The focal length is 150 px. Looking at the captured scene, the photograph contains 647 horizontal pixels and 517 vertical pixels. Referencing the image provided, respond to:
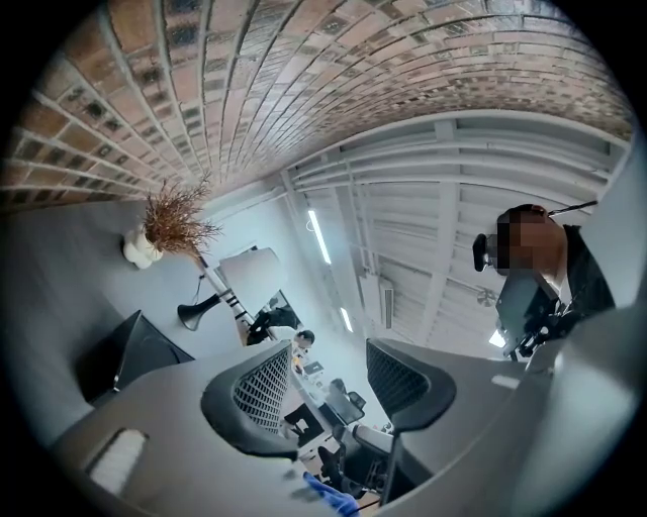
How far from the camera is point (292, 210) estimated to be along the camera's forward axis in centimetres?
329.6

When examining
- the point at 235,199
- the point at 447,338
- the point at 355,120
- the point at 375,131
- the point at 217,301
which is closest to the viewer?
the point at 217,301

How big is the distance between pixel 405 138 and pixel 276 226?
315.6 centimetres

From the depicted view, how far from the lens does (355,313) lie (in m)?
4.14

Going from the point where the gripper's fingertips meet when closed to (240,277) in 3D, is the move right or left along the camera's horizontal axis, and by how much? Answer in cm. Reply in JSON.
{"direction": "left", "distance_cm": 25.3}

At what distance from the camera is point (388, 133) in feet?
4.90

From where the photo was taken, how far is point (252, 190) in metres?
3.08

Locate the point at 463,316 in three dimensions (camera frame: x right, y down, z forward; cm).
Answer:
(211.0, 87.1, 180.9)

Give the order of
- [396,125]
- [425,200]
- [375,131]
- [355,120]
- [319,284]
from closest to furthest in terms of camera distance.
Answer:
1. [355,120]
2. [396,125]
3. [375,131]
4. [425,200]
5. [319,284]

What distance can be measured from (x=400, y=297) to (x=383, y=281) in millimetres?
523

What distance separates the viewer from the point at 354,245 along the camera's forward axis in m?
2.83

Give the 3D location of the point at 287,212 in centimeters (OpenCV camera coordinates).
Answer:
(-98.0, -120.3, 366.8)

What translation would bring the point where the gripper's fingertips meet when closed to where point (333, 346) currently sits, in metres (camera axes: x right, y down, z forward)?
(0.184, 2.567, 4.138)

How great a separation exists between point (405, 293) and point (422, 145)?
2.39 metres

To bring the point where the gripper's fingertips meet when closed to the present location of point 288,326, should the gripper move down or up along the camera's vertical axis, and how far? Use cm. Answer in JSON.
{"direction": "down", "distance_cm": 93.9}

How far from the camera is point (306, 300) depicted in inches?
181.77

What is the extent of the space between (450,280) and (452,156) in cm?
163.2

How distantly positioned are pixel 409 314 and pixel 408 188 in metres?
2.40

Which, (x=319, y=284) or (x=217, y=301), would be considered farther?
(x=319, y=284)

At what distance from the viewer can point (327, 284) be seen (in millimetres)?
4329

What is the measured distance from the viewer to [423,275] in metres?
2.16

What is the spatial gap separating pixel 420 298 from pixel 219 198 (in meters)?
4.40

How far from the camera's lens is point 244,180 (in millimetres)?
2078

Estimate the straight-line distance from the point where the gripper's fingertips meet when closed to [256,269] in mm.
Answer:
391

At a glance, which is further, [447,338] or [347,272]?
[347,272]

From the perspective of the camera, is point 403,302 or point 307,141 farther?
point 403,302

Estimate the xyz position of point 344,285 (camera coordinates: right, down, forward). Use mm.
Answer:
(453, 647, 3904)
